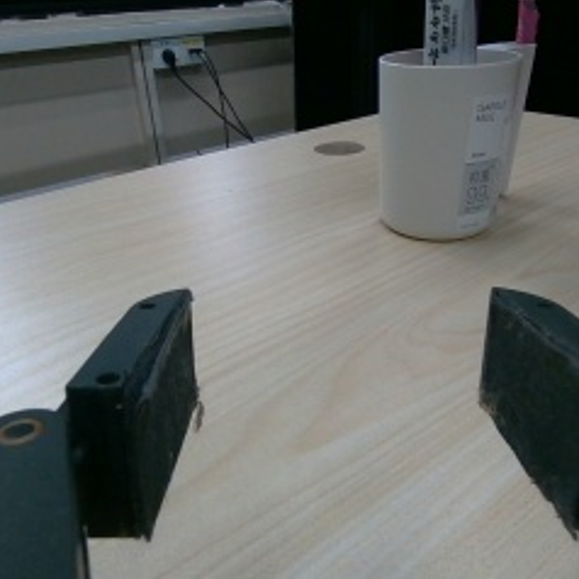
the cup seen at (448, 105) est. width (centimetres):
7
